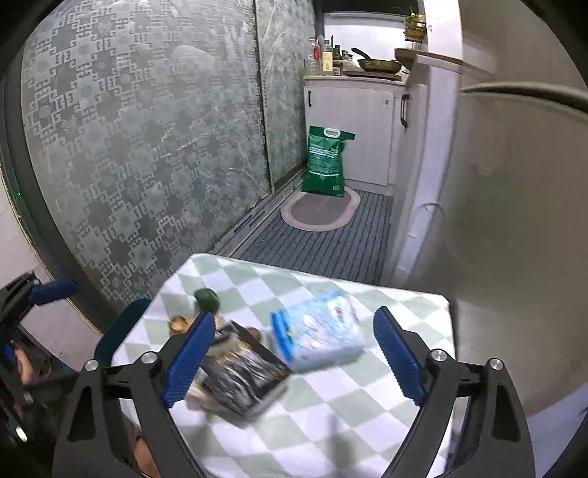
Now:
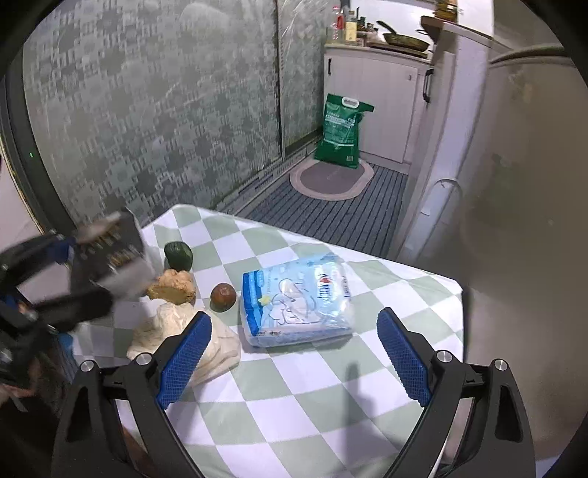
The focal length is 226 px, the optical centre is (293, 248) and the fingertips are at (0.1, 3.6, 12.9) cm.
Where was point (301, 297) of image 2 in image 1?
[322, 327]
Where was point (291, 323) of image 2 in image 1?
[317, 348]
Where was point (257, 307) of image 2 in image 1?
[287, 338]
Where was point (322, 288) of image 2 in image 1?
[337, 318]
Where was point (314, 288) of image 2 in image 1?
[331, 319]
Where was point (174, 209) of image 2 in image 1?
[193, 258]
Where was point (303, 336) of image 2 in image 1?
[327, 357]
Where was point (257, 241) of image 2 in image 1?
[275, 284]
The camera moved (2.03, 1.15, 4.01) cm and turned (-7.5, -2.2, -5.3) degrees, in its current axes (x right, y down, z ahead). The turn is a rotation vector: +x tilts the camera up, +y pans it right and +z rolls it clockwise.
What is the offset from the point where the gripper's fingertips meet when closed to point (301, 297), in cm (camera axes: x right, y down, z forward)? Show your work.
Match in image 1: (322, 327)
Lens distortion: small
Without the rotation = (322, 327) rotated by (7.5, 2.2, 5.3) degrees = (324, 298)
Parallax in x = 324 − 301 = 23 px
Pixels from centre = 324 − 293 = 31 px
Depth = (focal length × move right − pixels from centre × move ahead) ÷ parallax = (226 × 2.03 − 31 × 4.01) ÷ 23 = (458.78 − 124.31) ÷ 23 = 334.47 ÷ 23 = 14.5 cm
Right of the camera = (x − centre x) × depth ÷ focal length = (301 − 293) × 14.5 ÷ 226 = 0.5 cm
Down from the camera = (y − centre y) × depth ÷ focal length = (297 − 248) × 14.5 ÷ 226 = 3.1 cm
Offset = (right, down, depth) − fingertips = (0.5, 3.1, 14.5) − (0.1, 3.6, 12.9) = (0.4, -0.5, 1.6) cm
Would the fingertips close on that exact spot? no
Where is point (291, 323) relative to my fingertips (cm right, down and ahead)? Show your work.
Match in image 1: (317, 348)
Lens distortion: small
Without the rotation = (317, 348) rotated by (7.5, 2.2, 5.3) degrees = (317, 317)
Parallax in x = 317 − 291 = 26 px
Pixels from centre = 317 − 293 = 24 px
Depth = (focal length × move right − pixels from centre × move ahead) ÷ parallax = (226 × 2.03 − 24 × 4.01) ÷ 26 = (458.78 − 96.24) ÷ 26 = 362.54 ÷ 26 = 13.9 cm
Right of the camera ≈ -0.1 cm
Down from the camera ≈ 4.9 cm
Offset = (right, down, depth) − fingertips = (-0.1, 4.9, 13.9) − (0.1, 3.6, 12.9) = (-0.2, 1.3, 1.0) cm
Would the fingertips close on that exact spot? maybe
